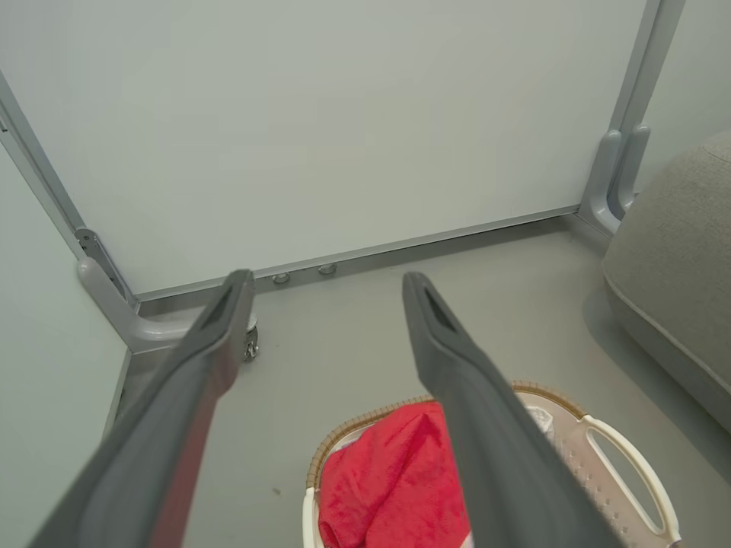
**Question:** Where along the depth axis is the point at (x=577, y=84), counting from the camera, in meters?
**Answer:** 0.650 m

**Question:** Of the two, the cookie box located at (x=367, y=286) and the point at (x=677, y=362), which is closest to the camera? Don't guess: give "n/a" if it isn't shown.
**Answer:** n/a

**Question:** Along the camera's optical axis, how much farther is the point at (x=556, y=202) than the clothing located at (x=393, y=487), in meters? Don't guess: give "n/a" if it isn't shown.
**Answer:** 0.461 m

